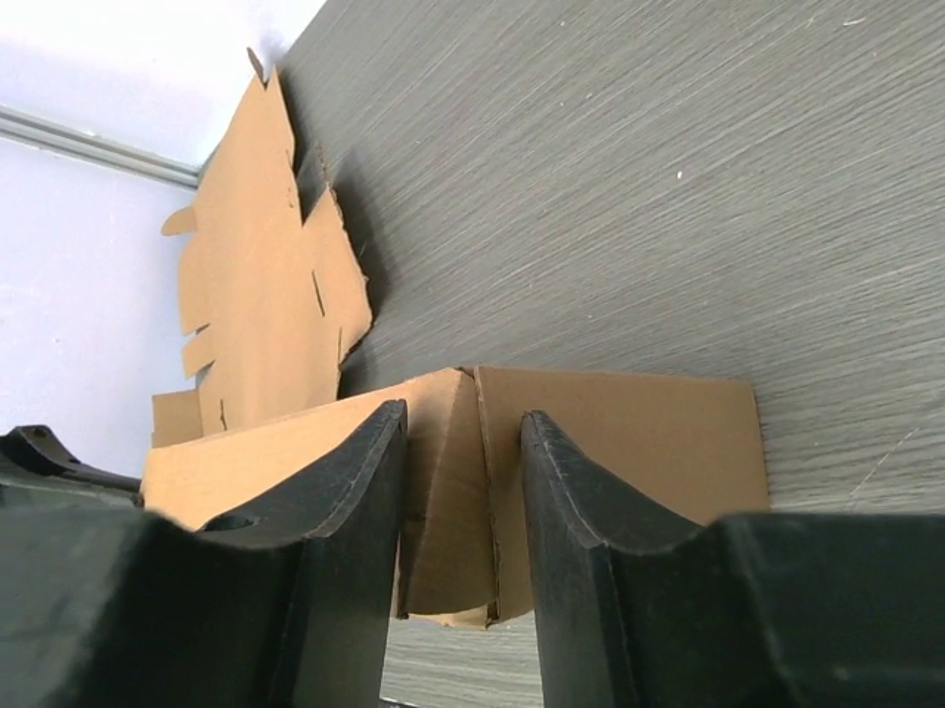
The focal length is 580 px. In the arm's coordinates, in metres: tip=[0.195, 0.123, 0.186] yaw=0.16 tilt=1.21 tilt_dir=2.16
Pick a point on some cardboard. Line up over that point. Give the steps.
Cardboard: pixel (681, 438)
Where the gripper would land: (464, 423)
Error right in the image ≈ 0.006 m
Error up in the image ≈ -0.003 m
Image right, in the arm's axes = (cos(yaw), sin(yaw)) = (cos(0.16), sin(0.16)) = (0.987, 0.159)
Image up, in the arm's axes = (-sin(yaw), cos(yaw)) = (-0.159, 0.987)
Move = error right × image right + error up × image up = 0.006 × (0.987, 0.159) + (-0.003) × (-0.159, 0.987) = (0.006, -0.002) m
Target = tip + move = (0.195, 0.123) + (0.006, -0.002) = (0.201, 0.121) m
Distance to move = √(0.006² + (-0.002)²) = 0.006 m
Lined up to begin with (within 0.02 m)? 0.006 < 0.02, so yes
